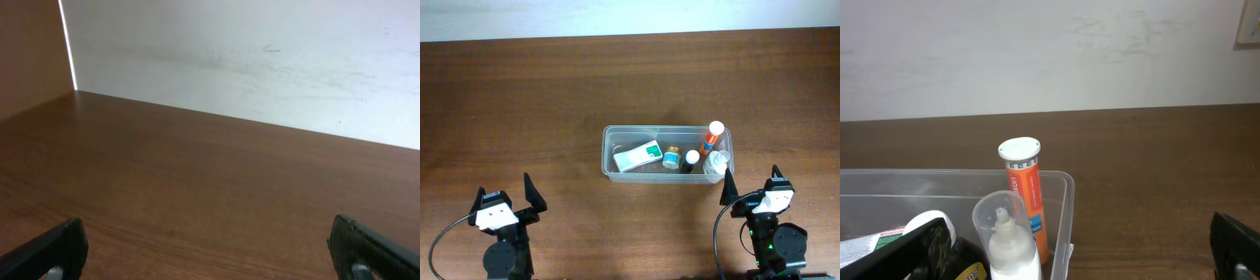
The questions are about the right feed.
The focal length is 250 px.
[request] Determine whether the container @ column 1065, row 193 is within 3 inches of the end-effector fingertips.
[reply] No.
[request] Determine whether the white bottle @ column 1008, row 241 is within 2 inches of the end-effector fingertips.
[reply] No.
